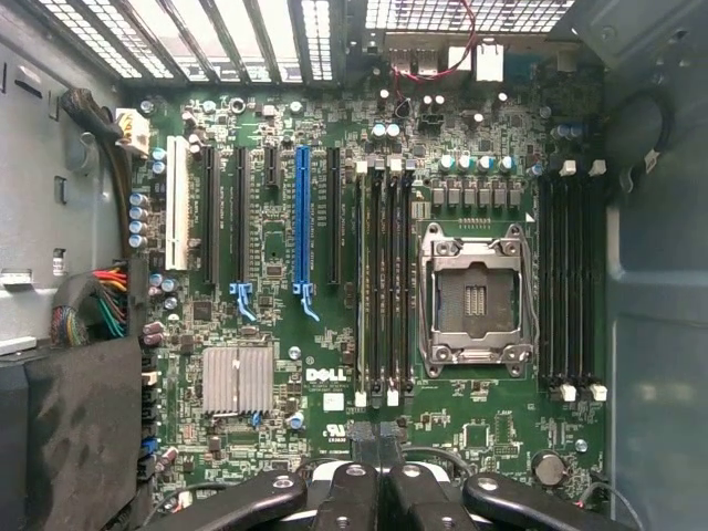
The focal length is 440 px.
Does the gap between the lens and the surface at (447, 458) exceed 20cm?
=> Yes
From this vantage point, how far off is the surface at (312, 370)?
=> ~29.4cm
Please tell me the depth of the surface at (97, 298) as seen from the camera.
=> ~24.7cm
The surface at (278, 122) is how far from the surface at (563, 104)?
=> ~20.0cm
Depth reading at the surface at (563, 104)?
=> ~30.3cm
